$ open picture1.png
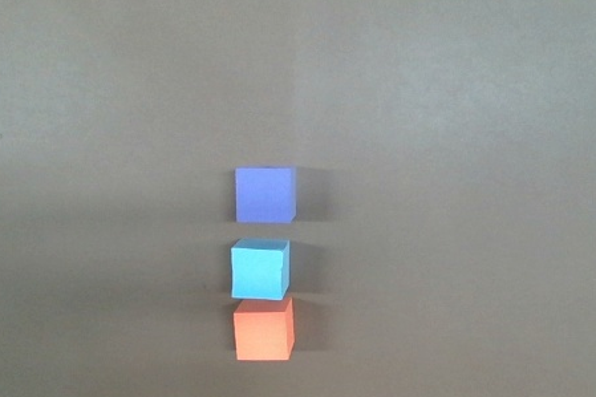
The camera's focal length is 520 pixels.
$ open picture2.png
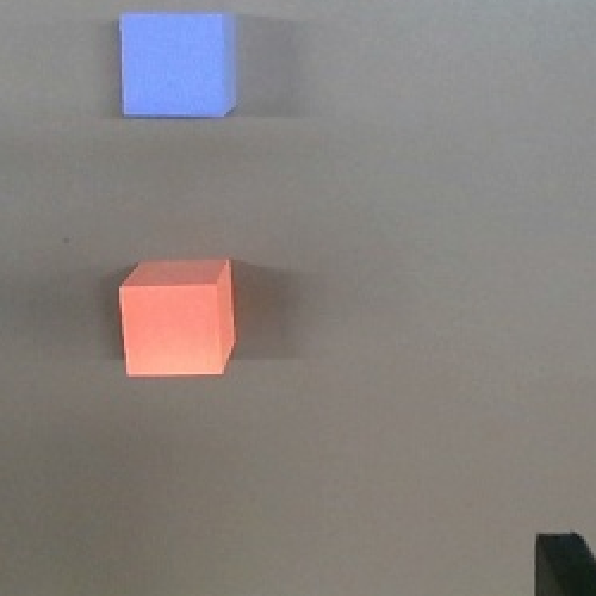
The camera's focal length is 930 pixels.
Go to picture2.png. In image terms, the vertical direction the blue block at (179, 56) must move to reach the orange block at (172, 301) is down.
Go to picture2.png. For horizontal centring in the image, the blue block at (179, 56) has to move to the right.
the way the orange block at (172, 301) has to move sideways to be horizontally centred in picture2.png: right.
